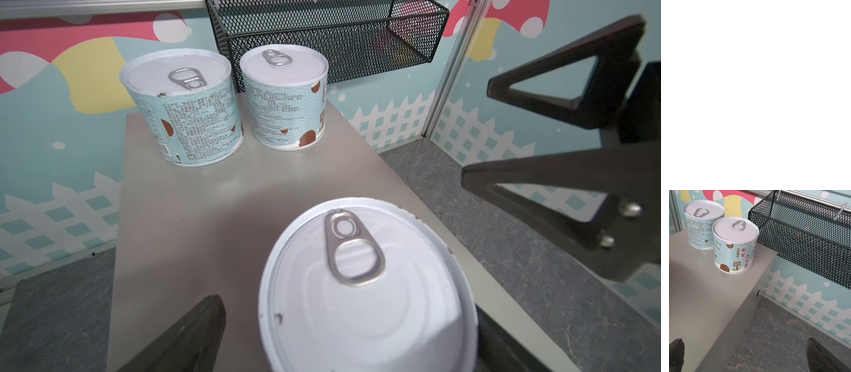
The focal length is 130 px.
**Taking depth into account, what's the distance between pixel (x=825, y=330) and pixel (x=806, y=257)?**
47 cm.

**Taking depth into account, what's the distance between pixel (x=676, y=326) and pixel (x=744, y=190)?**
47 cm.

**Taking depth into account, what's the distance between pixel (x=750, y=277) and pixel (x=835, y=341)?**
56 cm.

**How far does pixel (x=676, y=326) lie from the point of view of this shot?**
14 cm.

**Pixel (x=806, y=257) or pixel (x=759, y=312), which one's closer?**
Pixel (x=806, y=257).

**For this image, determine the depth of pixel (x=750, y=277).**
22 cm.

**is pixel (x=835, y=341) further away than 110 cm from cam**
Nope.

